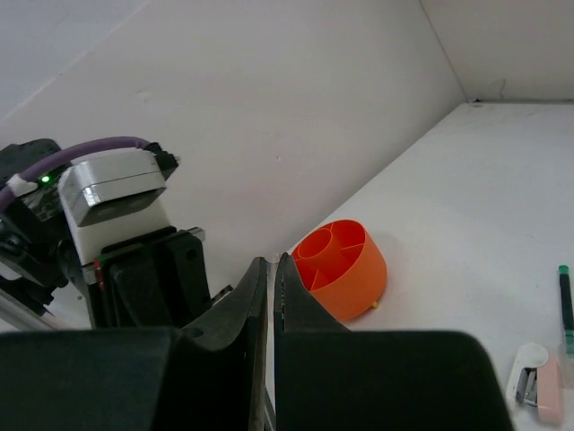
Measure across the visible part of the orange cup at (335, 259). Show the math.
Physical size: about 13.8 cm
Edge pixels: (317, 230), (367, 308)
Apparent size = sqrt((367 - 317)^2 + (308 - 230)^2) = 93 px
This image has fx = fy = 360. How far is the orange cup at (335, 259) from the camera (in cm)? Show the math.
Depth = focal length * physical size / apparent size = 360 * 13.8 / 93 = 53.4 cm
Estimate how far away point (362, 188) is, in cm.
82.3
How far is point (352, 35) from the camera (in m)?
0.747
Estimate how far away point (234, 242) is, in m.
0.812
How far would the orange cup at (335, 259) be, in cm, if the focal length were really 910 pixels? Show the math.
Depth = focal length * physical size / apparent size = 910 * 13.8 / 93 = 135.0 cm
